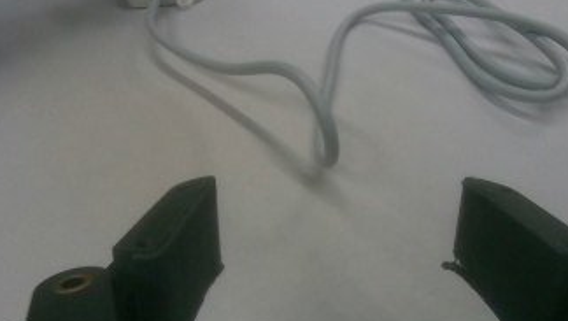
At what distance from the camera does pixel (265, 16) appear? 31.8 centimeters
what is distance of pixel (563, 141) to the camera 20.7 centimeters
Which has the lower depth value, pixel (170, 272) or pixel (239, 300)? Pixel (170, 272)
How much more distant than pixel (446, 251) is pixel (34, 37)? 15.7 centimeters
Work out how far pixel (167, 255) is from the camera's viewpoint. 6.9 centimeters
